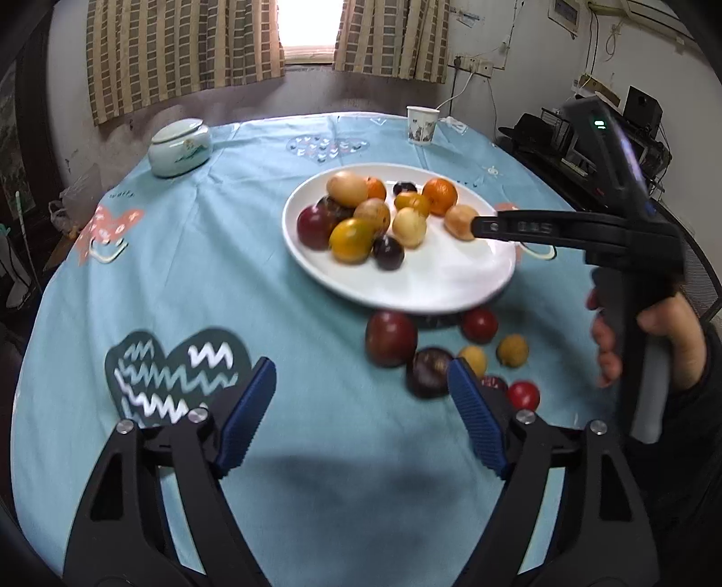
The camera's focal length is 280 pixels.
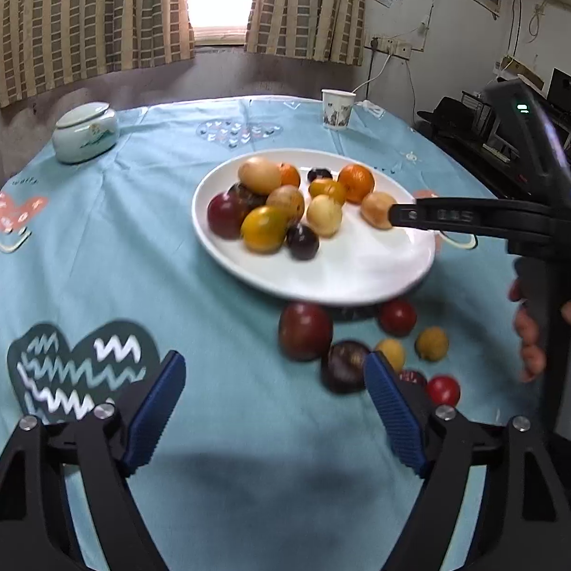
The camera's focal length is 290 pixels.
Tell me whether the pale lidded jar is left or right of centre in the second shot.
left
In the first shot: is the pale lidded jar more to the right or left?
left
